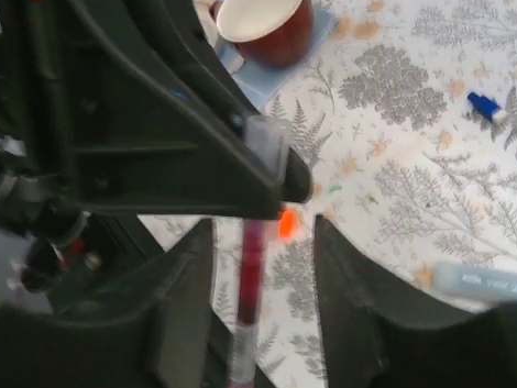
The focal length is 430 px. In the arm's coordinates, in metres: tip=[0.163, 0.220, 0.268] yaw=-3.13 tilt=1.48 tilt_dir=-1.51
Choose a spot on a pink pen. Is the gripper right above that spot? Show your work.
Pink pen: pixel (266, 134)
Spot straight below the gripper: (264, 227)
Gap right in the picture ≈ 0.006 m
Gap up in the picture ≈ 0.029 m
Picture right, in the arm's axes = (cos(yaw), sin(yaw)) = (cos(-3.13), sin(-3.13)) = (-1.000, -0.012)
Picture up, in the arm's axes = (-sin(yaw), cos(yaw)) = (0.012, -1.000)
Move = gap right × picture right + gap up × picture up = 0.006 × (-1.000, -0.012) + 0.029 × (0.012, -1.000) = (-0.006, -0.029) m
New position = tip + move = (0.163, 0.220) + (-0.006, -0.029) = (0.157, 0.191) m
Distance to move = √((-0.006)² + (-0.029)²) = 0.030 m
Lined up (within 0.02 m)? 0.030 ≥ 0.02, so no
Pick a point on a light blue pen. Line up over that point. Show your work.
Light blue pen: pixel (464, 281)
Spot straight below the gripper: (264, 227)
Gap right in the picture ≈ 0.054 m
Gap up in the picture ≈ 0.048 m (measured parallel to the ground, though from here the point appears below the landing spot)
Picture right, in the arm's axes = (cos(yaw), sin(yaw)) = (cos(-3.13), sin(-3.13)) = (-1.000, -0.012)
Picture up, in the arm's axes = (-sin(yaw), cos(yaw)) = (0.012, -1.000)
Move = gap right × picture right + gap up × picture up = 0.054 × (-1.000, -0.012) + 0.048 × (0.012, -1.000) = (-0.053, -0.049) m
New position = tip + move = (0.163, 0.220) + (-0.053, -0.049) = (0.110, 0.171) m
Distance to move = √((-0.053)² + (-0.049)²) = 0.072 m
Lined up before the move (within 0.02 m)? 0.072 ≥ 0.02, so no
